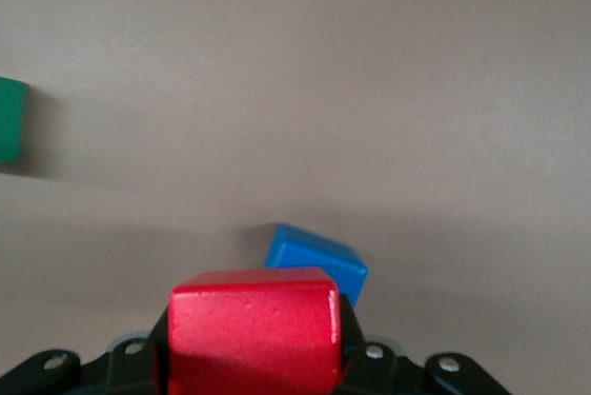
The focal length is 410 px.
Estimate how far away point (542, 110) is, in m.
0.27
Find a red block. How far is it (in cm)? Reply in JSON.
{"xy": [252, 334], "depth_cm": 12.5}
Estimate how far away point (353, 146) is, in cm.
26.6
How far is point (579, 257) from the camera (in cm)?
28.0
